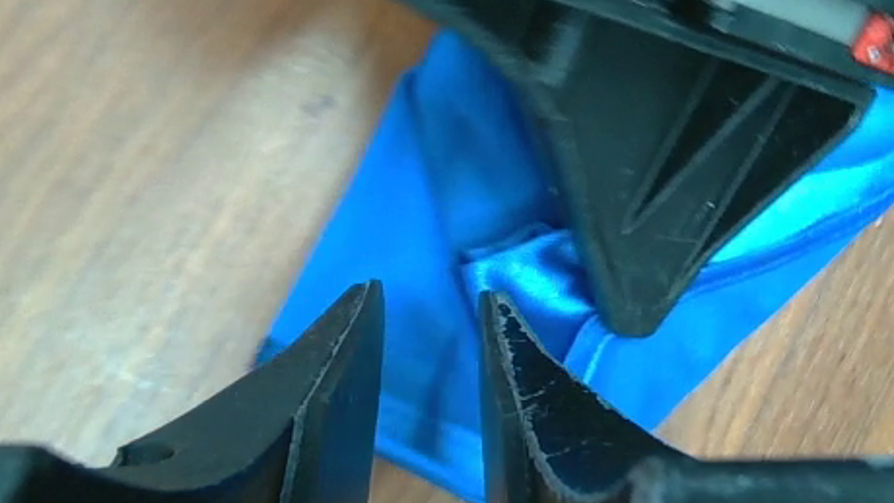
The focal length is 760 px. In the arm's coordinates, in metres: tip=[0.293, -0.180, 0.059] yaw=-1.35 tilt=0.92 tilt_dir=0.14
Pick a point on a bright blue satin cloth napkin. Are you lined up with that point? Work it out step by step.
Bright blue satin cloth napkin: at (447, 214)
Spot straight below the gripper: (418, 291)
Offset right in the picture: about 0.007 m
Offset up in the picture: about 0.019 m
Picture right, in the arm's axes = (cos(yaw), sin(yaw)) = (cos(-1.35), sin(-1.35)) = (0.219, -0.976)
Picture up, in the arm's axes = (-sin(yaw), cos(yaw)) = (0.976, 0.219)
Move = offset right * picture right + offset up * picture up = 0.007 * (0.219, -0.976) + 0.019 * (0.976, 0.219) = (0.020, -0.003) m
Goal = tip + move = (0.293, -0.180) + (0.020, -0.003) = (0.313, -0.183) m
Length of the move = sqrt(0.020^2 + (-0.003)^2) = 0.02022 m
Lined up (within 0.02 m)? 0.02022 >= 0.02, so no
